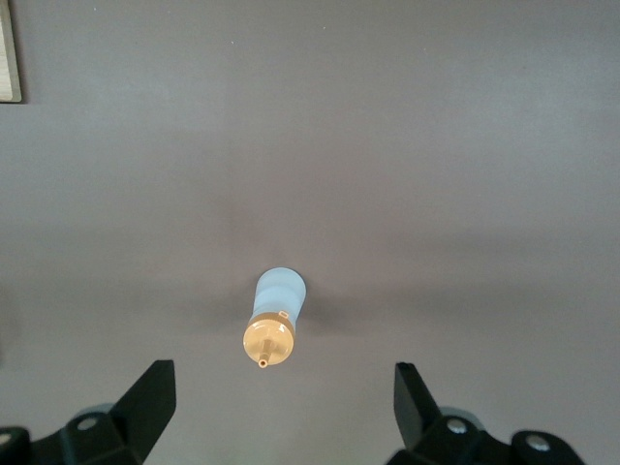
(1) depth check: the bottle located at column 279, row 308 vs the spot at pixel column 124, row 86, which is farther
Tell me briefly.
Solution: The spot at pixel column 124, row 86 is deeper.
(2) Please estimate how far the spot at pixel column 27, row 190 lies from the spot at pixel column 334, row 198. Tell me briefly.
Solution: The distance is about 42.8cm.
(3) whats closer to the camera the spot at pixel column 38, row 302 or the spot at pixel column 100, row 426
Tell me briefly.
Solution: The closer one is the spot at pixel column 100, row 426.
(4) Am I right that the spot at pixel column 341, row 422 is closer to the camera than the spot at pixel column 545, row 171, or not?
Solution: nope
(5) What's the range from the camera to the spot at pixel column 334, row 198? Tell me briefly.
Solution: The spot at pixel column 334, row 198 sits about 51.7cm away.
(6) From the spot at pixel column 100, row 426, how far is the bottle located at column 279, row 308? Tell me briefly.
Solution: The distance is about 31.9cm.
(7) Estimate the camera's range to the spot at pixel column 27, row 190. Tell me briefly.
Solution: Close to 51.7cm.
